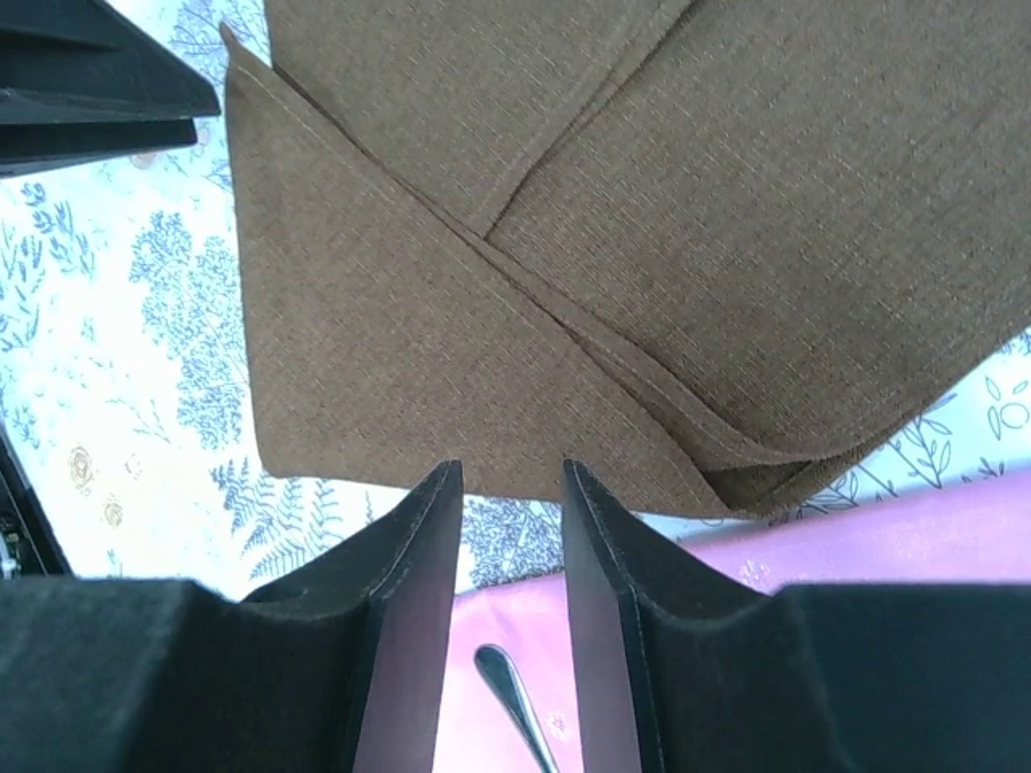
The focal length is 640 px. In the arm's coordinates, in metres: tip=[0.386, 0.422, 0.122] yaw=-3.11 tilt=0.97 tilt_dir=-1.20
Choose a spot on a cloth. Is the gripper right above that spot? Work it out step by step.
Cloth: at (960, 535)
Spot straight below the gripper: (624, 450)
Error right in the image ≈ 0.103 m
Error up in the image ≈ -0.022 m
Image right, in the arm's axes = (cos(yaw), sin(yaw)) = (cos(-3.11), sin(-3.11)) = (-1.000, -0.032)
Image up, in the arm's axes = (-sin(yaw), cos(yaw)) = (0.032, -1.000)
Move = error right × image right + error up × image up = 0.103 × (-1.000, -0.032) + (-0.022) × (0.032, -1.000) = (-0.104, 0.019) m
New position = tip + move = (0.386, 0.422) + (-0.104, 0.019) = (0.282, 0.441) m
Distance to move = √((-0.104)² + 0.019²) = 0.106 m
Lined up (within 0.02 m)? 0.106 ≥ 0.02, so no
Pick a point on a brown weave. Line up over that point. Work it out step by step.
Brown weave: at (682, 245)
Spot straight below the gripper: (624, 450)
Error right in the image ≈ 0.021 m
Error up in the image ≈ 0.073 m
Image right, in the arm's axes = (cos(yaw), sin(yaw)) = (cos(-3.11), sin(-3.11)) = (-1.000, -0.032)
Image up, in the arm's axes = (-sin(yaw), cos(yaw)) = (0.032, -1.000)
Move = error right × image right + error up × image up = 0.021 × (-1.000, -0.032) + 0.073 × (0.032, -1.000) = (-0.019, -0.074) m
New position = tip + move = (0.386, 0.422) + (-0.019, -0.074) = (0.367, 0.348) m
Distance to move = √((-0.019)² + (-0.074)²) = 0.076 m
Lined up already (within 0.02 m)? 0.076 ≥ 0.02, so no
